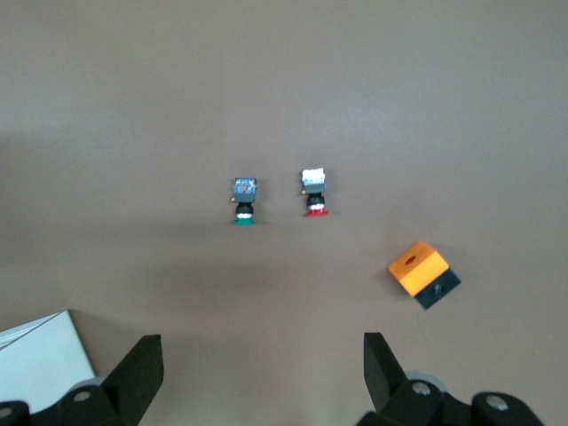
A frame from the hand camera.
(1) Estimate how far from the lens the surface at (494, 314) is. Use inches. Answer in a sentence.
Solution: In this image, the depth of the surface at (494, 314) is roughly 23.6 inches.
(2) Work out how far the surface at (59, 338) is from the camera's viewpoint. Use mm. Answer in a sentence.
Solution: The surface at (59, 338) lies at roughly 587 millimetres from the camera.
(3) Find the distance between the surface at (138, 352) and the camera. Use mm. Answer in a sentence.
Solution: The depth of the surface at (138, 352) is 140 millimetres.
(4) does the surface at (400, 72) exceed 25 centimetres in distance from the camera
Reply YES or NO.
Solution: YES.
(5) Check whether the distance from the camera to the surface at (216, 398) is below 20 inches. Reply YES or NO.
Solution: NO.
